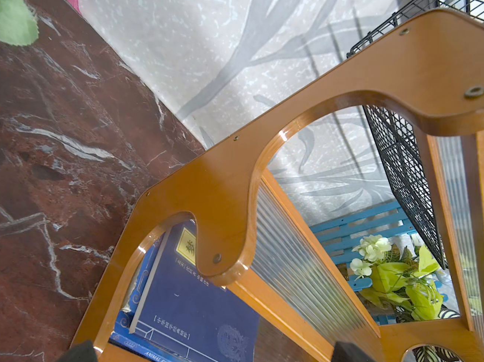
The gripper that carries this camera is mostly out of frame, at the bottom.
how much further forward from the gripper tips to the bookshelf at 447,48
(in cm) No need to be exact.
It's 9 cm.
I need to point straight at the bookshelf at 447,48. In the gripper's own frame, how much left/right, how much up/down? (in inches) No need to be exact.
The gripper should go 5 in to the right and 4 in up.
